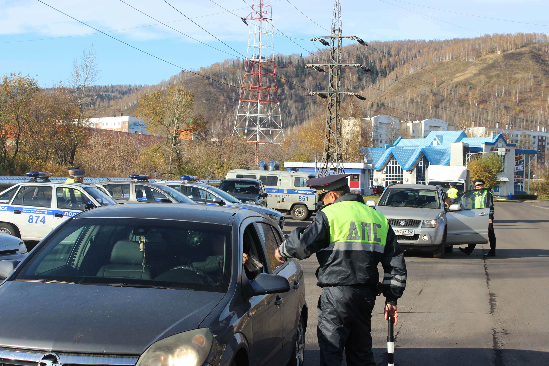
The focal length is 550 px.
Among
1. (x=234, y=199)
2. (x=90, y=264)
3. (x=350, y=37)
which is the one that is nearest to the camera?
(x=90, y=264)

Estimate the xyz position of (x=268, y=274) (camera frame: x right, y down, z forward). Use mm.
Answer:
(-40, 645, 3881)

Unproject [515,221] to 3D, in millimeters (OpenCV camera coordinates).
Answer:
(13926, 2224, 31925)

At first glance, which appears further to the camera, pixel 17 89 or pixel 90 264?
pixel 17 89

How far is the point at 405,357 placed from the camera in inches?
229

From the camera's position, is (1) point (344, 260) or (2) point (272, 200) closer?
(1) point (344, 260)

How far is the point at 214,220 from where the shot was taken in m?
4.11

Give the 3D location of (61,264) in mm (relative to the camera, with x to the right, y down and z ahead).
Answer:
(-1515, 580, 3923)

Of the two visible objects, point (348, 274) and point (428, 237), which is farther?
point (428, 237)

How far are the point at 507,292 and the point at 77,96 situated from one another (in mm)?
31978

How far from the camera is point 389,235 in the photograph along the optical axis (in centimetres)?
420

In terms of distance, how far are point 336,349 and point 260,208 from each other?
42.2ft

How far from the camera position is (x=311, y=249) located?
13.1ft

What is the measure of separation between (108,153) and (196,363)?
34.7 m

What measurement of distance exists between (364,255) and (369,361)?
79 cm

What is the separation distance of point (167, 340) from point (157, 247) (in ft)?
3.58

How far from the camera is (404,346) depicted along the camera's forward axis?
20.5 ft

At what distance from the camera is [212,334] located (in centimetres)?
305

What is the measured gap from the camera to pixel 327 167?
116ft

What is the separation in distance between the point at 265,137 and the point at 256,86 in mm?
6602

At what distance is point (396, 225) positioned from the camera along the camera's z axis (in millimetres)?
13729

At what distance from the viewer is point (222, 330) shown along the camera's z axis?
3160 millimetres

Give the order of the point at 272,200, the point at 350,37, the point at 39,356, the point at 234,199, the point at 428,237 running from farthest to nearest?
the point at 350,37
the point at 272,200
the point at 234,199
the point at 428,237
the point at 39,356
